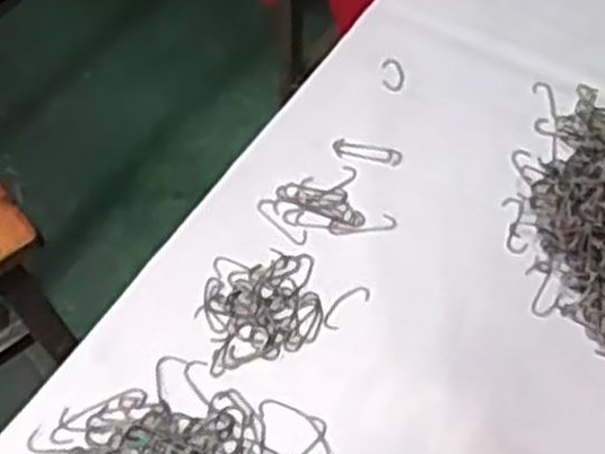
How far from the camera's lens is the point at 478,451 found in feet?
1.535

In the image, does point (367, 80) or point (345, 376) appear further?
point (367, 80)

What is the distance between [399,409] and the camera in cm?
48.6

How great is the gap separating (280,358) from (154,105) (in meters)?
1.233

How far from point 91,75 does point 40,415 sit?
134.2 cm

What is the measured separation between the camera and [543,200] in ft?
1.779

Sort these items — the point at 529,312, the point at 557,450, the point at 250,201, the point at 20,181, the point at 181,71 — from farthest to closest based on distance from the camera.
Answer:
the point at 181,71
the point at 20,181
the point at 250,201
the point at 529,312
the point at 557,450

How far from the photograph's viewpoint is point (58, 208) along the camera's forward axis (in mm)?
1533

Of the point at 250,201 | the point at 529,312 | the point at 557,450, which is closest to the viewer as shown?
the point at 557,450

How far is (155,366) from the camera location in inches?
20.12

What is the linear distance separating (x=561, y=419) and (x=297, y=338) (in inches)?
5.96

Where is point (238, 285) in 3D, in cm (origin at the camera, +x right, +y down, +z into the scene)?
(-3.7, 3.4, 53.6)

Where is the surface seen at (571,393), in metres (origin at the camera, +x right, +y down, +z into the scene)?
(0.145, 0.090, 0.482)

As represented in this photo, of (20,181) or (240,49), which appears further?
(240,49)

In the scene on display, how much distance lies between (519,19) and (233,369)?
32.7 centimetres

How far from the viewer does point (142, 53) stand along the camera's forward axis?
72.04 inches

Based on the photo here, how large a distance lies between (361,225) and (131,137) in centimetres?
112.5

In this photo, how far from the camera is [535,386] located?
485 mm

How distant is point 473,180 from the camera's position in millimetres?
566

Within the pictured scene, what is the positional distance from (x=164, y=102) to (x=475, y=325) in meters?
1.266

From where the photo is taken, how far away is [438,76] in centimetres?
61.9

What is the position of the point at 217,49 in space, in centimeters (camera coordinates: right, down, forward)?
(-17.3, -36.2, 184.3)

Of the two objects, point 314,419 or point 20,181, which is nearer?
point 314,419
